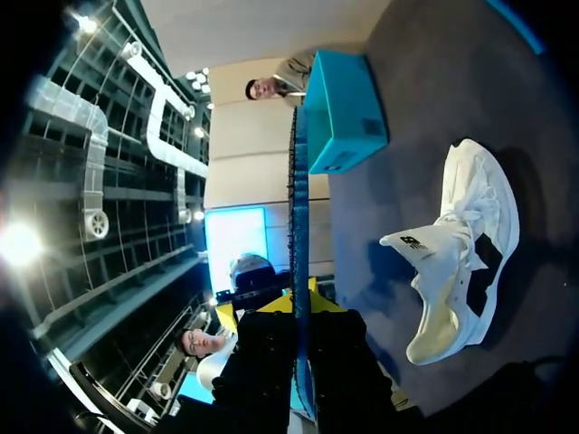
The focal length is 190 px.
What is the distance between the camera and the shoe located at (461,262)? Approximately 13 cm.
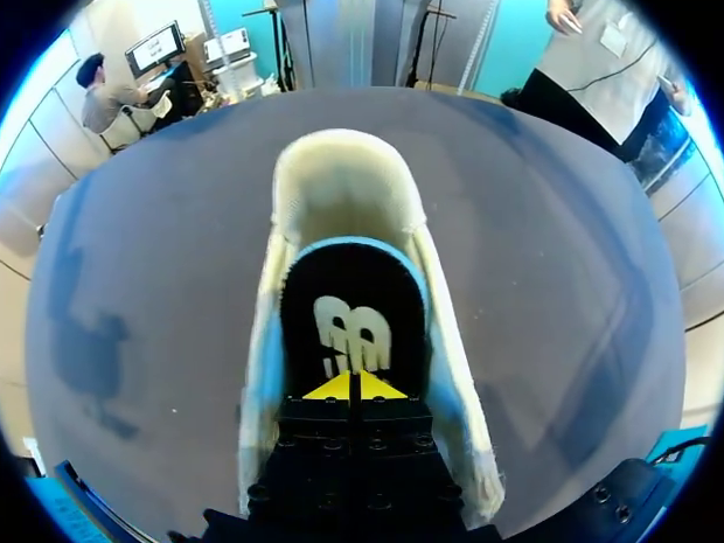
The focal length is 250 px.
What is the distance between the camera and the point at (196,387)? Approximately 14 cm.
